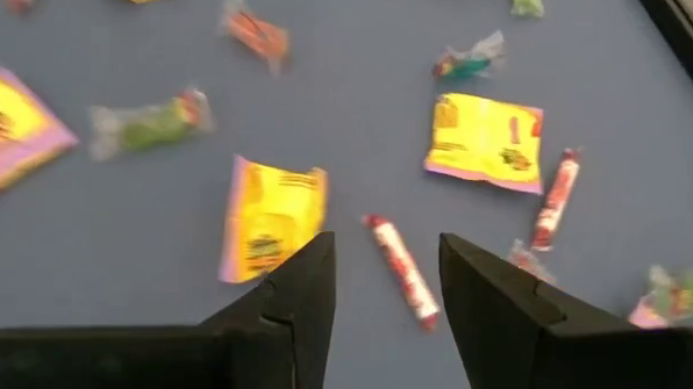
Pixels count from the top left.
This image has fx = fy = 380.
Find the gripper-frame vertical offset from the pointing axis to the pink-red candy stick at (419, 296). down 8.7 centimeters
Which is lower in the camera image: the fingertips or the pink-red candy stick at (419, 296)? the pink-red candy stick at (419, 296)
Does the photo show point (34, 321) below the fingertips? yes
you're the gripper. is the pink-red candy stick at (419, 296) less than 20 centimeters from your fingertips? yes
